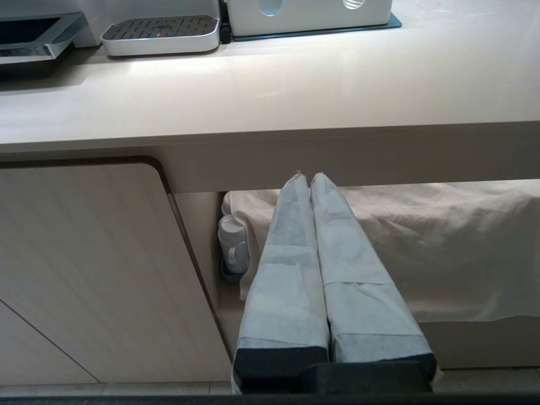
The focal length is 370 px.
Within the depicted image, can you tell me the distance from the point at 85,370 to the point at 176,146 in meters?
0.861

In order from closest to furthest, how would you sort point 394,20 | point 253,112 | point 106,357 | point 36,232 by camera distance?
1. point 253,112
2. point 36,232
3. point 394,20
4. point 106,357

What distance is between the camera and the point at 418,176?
0.489 metres

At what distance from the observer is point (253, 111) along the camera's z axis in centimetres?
47.1

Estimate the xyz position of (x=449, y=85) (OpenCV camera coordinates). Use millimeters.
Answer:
(242, -158, 489)

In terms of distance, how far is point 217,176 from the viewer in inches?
19.58

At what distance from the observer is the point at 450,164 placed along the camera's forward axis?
1.547 feet

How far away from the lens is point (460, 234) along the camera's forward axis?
2.417 feet

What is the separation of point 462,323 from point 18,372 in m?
1.178

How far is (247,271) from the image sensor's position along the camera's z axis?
31.15 inches

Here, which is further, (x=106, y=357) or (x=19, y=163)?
(x=106, y=357)

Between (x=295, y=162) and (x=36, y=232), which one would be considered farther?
(x=36, y=232)

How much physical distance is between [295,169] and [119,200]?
24.9 cm

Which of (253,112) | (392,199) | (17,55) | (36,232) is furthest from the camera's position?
(392,199)

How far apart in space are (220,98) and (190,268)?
0.994 ft

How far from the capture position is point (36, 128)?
18.72 inches

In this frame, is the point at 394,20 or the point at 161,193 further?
the point at 394,20

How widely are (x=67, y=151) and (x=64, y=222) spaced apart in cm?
13.9

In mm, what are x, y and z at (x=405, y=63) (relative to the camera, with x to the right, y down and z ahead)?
(201, -206, 539)

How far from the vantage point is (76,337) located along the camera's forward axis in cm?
85.4

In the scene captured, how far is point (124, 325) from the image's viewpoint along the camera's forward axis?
80.6 centimetres

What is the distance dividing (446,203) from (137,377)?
3.077 ft

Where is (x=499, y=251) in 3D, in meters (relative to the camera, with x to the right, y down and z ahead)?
(0.474, 0.100, 0.742)
